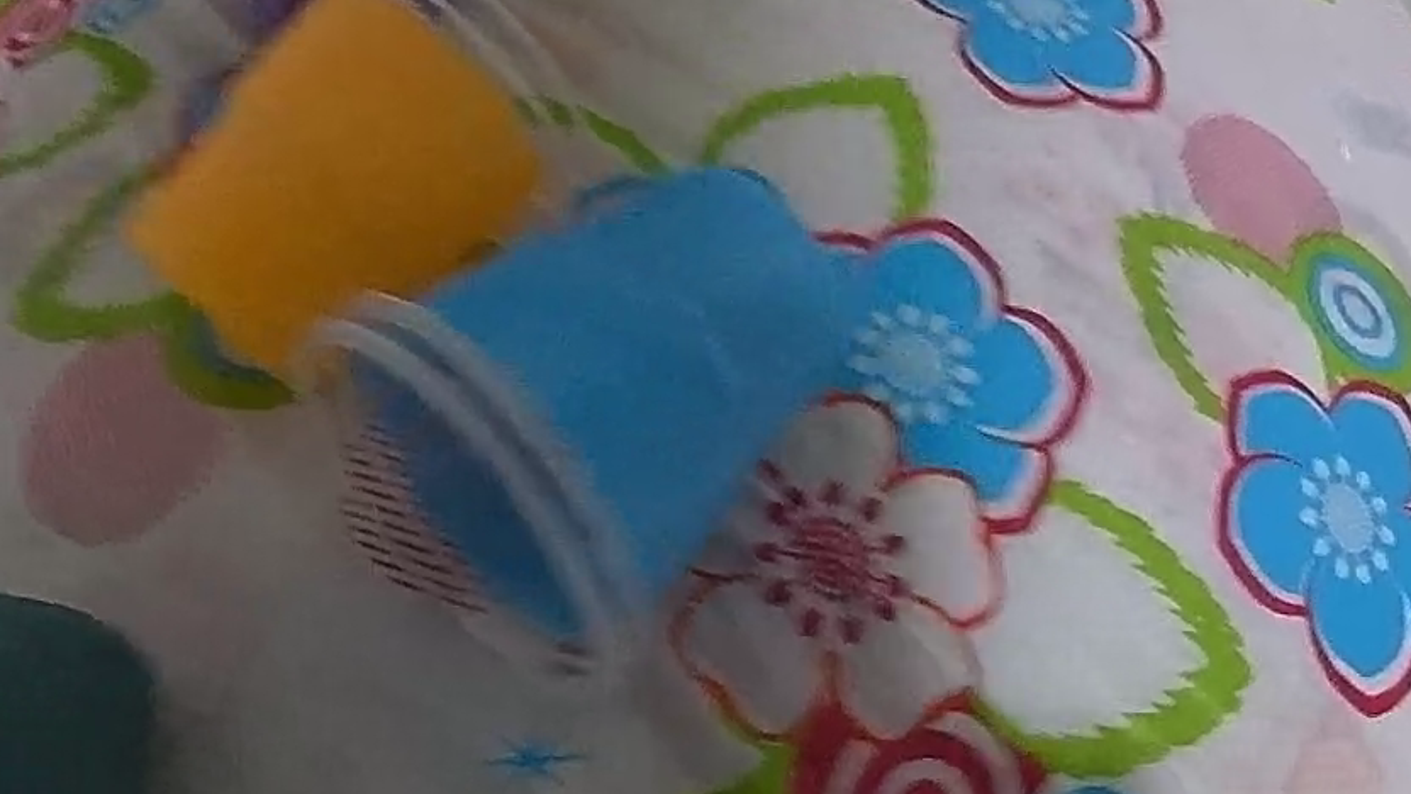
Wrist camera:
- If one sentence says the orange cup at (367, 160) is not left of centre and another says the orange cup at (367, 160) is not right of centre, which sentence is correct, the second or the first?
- the second
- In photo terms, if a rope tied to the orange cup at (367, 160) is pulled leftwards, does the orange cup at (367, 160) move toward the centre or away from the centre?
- away from the centre
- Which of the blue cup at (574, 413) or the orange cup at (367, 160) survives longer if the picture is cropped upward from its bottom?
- the orange cup
